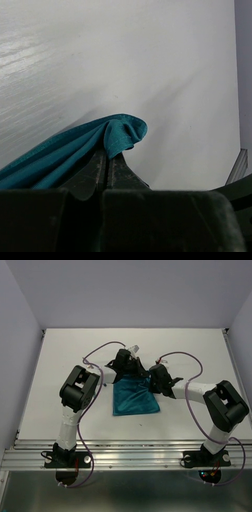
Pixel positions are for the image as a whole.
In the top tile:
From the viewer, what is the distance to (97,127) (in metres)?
0.159

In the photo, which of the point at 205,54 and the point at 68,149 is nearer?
the point at 68,149

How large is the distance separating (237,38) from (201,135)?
306 millimetres

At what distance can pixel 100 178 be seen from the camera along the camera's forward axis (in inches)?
3.46

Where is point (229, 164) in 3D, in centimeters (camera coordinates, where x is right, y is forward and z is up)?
(26.6, 53.6, -9.8)

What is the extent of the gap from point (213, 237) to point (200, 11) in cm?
36.7

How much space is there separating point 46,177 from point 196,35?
302 mm

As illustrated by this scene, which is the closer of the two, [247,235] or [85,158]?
[247,235]

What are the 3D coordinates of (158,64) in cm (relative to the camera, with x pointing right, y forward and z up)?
(3.8, 24.5, 7.2)

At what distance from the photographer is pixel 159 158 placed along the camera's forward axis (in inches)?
10.41

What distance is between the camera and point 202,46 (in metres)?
0.343

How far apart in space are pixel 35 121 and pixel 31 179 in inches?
1.51

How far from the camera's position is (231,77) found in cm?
48.7

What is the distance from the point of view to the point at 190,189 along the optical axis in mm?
352

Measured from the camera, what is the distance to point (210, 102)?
0.391 meters

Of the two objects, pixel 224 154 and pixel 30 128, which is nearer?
pixel 30 128

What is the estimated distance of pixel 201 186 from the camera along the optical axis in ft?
1.284
